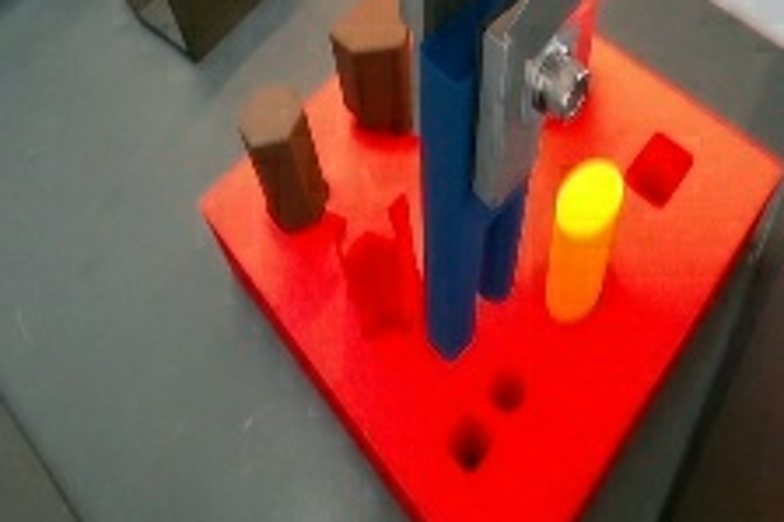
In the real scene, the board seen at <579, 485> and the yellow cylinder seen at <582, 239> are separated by 8 cm, point to point.
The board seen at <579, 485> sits 23 cm from the camera.
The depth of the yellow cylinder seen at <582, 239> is 22 cm.
